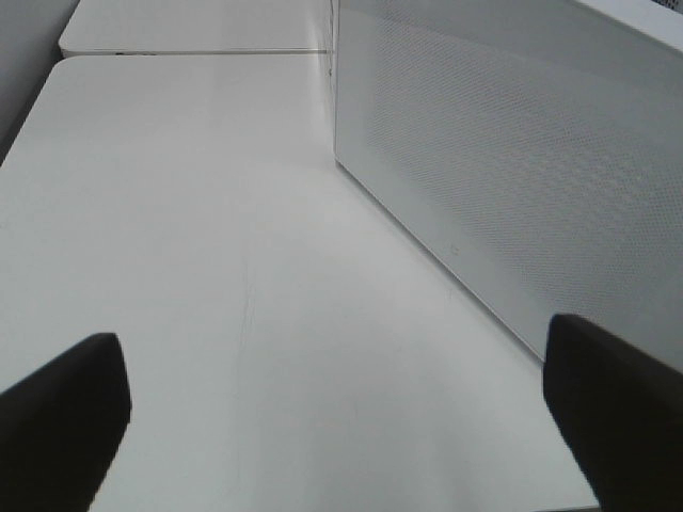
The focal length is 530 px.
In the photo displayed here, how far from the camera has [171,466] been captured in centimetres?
34.9

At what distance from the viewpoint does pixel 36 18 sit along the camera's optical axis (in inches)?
26.79

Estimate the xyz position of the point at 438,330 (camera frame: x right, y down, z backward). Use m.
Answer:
(0.079, 0.078, -0.423)

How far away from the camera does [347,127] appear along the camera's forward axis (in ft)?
1.644

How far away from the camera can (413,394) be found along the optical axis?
15.20 inches

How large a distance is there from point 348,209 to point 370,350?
0.510ft

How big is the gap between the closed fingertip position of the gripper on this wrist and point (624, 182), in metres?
0.223

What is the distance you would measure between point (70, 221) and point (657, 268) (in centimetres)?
47.3

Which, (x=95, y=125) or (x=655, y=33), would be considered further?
(x=95, y=125)

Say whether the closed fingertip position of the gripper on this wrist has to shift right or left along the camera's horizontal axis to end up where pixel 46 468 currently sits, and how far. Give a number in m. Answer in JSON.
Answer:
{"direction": "left", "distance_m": 0.050}

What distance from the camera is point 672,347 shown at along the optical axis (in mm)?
291

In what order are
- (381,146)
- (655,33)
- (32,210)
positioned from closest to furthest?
(655,33)
(381,146)
(32,210)

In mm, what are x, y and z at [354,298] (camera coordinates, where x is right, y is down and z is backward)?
(13, 55, -442)

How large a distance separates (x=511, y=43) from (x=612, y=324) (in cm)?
17.8

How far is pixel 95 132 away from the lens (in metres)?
0.587

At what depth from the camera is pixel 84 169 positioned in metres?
0.547

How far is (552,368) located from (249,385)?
0.304 meters

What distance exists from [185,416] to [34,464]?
0.306 m

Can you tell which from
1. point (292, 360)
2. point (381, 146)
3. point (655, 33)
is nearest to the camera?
point (655, 33)

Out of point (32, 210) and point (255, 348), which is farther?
point (32, 210)

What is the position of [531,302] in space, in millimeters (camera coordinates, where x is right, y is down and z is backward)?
(138, 50, -380)

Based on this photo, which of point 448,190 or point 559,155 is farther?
point 448,190

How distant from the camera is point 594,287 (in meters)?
0.323

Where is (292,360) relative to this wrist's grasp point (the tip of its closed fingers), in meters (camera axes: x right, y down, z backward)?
(-0.036, 0.066, -0.282)

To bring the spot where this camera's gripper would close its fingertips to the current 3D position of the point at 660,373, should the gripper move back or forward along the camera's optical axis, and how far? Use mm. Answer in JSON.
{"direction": "back", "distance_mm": 30}

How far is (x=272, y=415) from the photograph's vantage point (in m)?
0.373

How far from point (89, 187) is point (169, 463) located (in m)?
0.300
